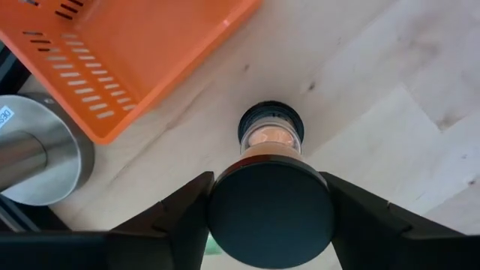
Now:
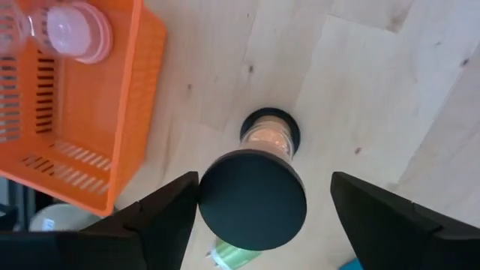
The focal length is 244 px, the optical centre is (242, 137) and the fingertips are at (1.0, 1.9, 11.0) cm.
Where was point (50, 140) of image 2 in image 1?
[64, 29]
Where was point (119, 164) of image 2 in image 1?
[144, 108]
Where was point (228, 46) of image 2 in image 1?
[305, 55]
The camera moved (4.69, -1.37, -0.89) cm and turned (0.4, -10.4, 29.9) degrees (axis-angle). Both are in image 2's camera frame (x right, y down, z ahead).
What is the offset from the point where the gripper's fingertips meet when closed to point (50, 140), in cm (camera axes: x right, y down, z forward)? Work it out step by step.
In image 1: (64, 29)
Lens distortion: small
Without the rotation = (64, 29) rotated by (-0.4, 10.4, -29.9) degrees = (98, 124)
Disparity in x = 98 − 50 = 48 px
Pixels from centre = 98 − 242 = -144 px
Depth = (focal length × move right − pixels from centre × move ahead) ÷ disparity = (244 × 4.69 − (-144) × (-0.89)) ÷ 48 = (1144.36 − 128.16) ÷ 48 = 1016.2 ÷ 48 = 21.2 cm
Right of the camera ≈ -16.9 cm
Down from the camera ≈ 0.3 cm
From the fingertips = (right, down, depth) − fingertips = (-16.9, 0.3, 21.2) − (1.0, 1.9, 11.0) = (-17.9, -1.6, 10.2) cm
If I closed now, would that point be between the fingertips? no
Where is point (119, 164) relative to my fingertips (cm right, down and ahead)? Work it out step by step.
In image 1: (144, 108)
Lens distortion: small
Without the rotation = (144, 108) rotated by (-0.4, 10.4, -29.9) degrees = (190, 150)
Disparity in x = 190 − 119 = 71 px
Pixels from centre = 190 − 242 = -52 px
Depth = (focal length × move right − pixels from centre × move ahead) ÷ disparity = (244 × 4.69 − (-52) × (-0.89)) ÷ 71 = (1144.36 − 46.28) ÷ 71 = 1098.08 ÷ 71 = 15.5 cm
Right of the camera = (x − centre x) × depth ÷ focal length = (119 − 242) × 15.5 ÷ 244 = -7.8 cm
Down from the camera = (y − centre y) × depth ÷ focal length = (164 − 137) × 15.5 ÷ 244 = 1.7 cm
From the fingertips = (right, down, depth) − fingertips = (-7.8, 1.7, 15.5) − (1.0, 1.9, 11.0) = (-8.8, -0.2, 4.5) cm
If I closed now, would that point be between the fingertips? no
